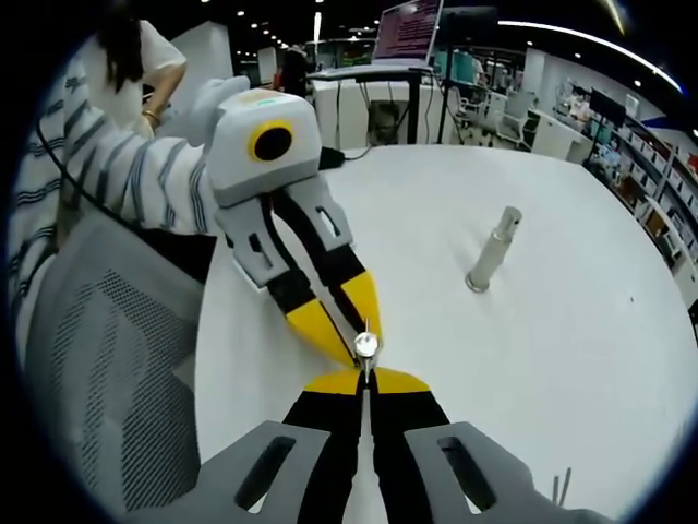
### Work out how far pixel x=553, y=326 is from the camera's viewpoint.
16.9 centimeters

### Please compute the straight-line distance between pixel x=443, y=154 and pixel x=505, y=276.
31.3 centimeters

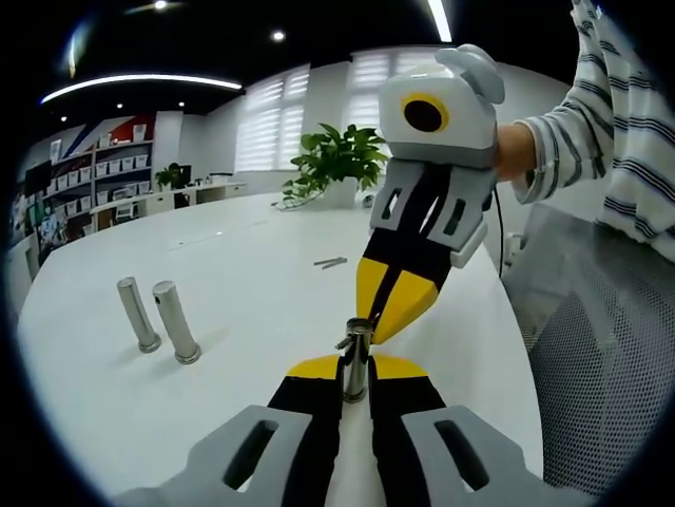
### Work out how far pixel x=464, y=385 is from the camera's viewpoint.
13.9 centimeters

### Please compute the straight-line distance between pixel x=359, y=99 and pixel x=200, y=326.
301.1 centimeters

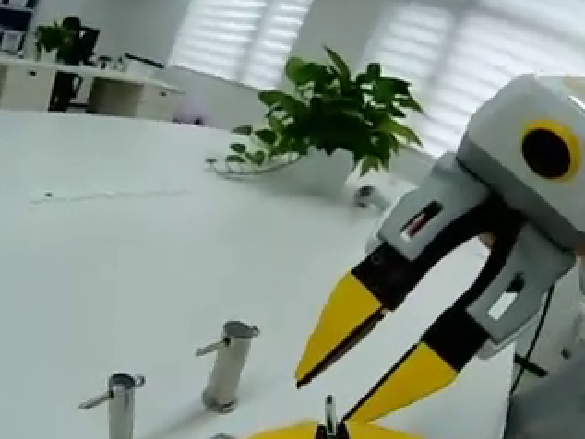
### Work out how far pixel x=373, y=59 is from the camera's viewpoint.
269.9 centimeters

### Please compute the straight-line distance between pixel x=28, y=154 and pixel x=530, y=310.
72.6 centimeters

